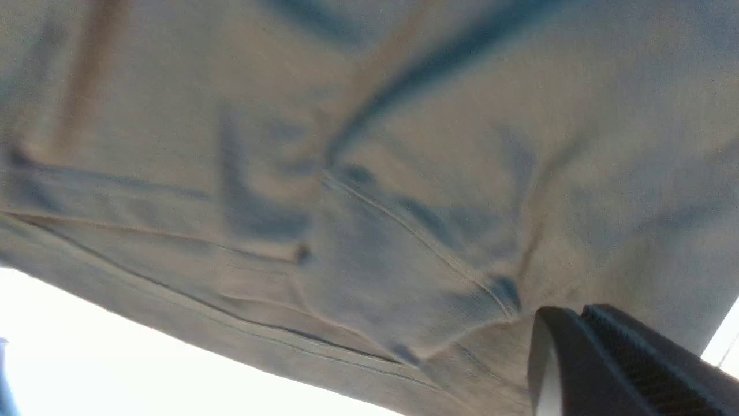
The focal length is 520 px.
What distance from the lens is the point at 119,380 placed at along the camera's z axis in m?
0.25

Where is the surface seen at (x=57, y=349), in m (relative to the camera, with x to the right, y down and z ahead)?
(-0.148, 0.064, 0.248)

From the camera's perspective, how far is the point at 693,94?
205 millimetres

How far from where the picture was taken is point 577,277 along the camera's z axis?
0.734 ft

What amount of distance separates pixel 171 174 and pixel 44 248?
70 millimetres

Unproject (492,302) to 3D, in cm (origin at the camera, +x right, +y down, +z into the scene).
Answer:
(5.3, 3.9, 22.8)

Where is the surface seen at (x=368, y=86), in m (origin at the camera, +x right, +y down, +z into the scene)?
(-0.001, -0.053, 0.216)

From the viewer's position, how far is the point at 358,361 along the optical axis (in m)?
0.24

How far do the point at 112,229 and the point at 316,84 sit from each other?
0.11 meters

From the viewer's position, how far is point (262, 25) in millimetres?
215

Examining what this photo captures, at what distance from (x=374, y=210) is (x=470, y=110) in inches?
2.27

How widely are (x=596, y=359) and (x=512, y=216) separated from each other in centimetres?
13.2

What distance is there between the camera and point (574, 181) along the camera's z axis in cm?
21.4

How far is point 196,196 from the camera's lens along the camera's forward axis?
229 mm

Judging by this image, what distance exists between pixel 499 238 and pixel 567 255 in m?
0.03

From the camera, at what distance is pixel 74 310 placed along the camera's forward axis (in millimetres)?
244

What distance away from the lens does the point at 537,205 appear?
21.8cm

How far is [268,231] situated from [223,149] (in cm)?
4.0
